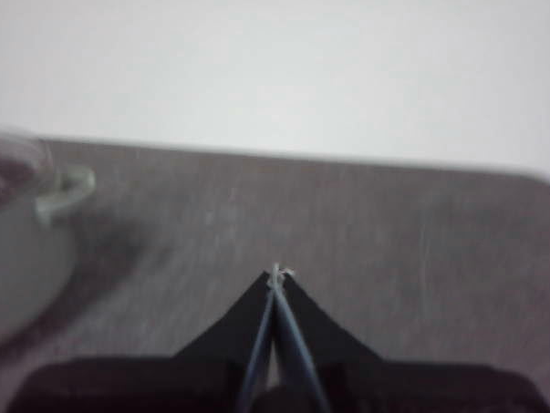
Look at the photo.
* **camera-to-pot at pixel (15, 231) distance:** 12.2 inches
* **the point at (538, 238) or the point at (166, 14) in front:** the point at (538, 238)
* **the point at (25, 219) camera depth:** 12.6 inches
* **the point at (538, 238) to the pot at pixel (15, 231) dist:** 22.7 inches
